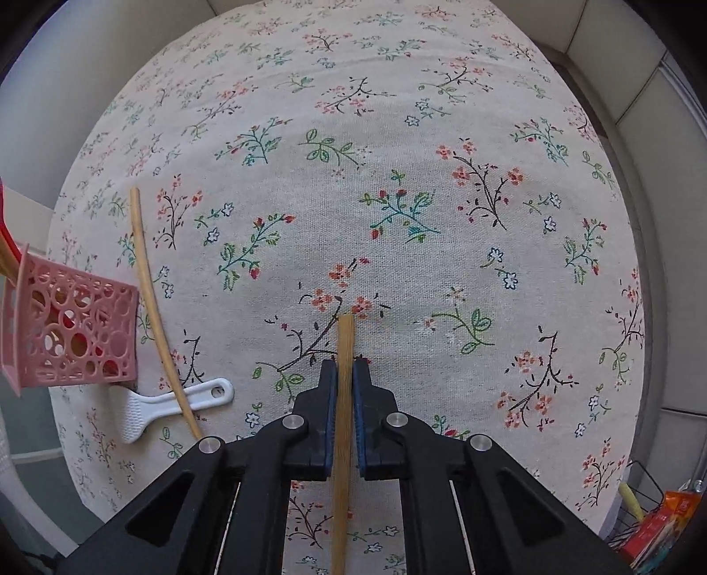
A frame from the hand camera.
- farther target (pixel (511, 336), the thin wooden stick @ (150, 292)): thin wooden stick @ (150, 292)
- farther from lens, pixel (241, 112) or the table @ (398, 155): pixel (241, 112)
- the wooden utensil @ (345, 336) depth from viewpoint (inches): 5
- dist the thin wooden stick @ (150, 292) to the white spatula @ (156, 406) (inches): 3
- range to pixel (165, 433) (inches): 5
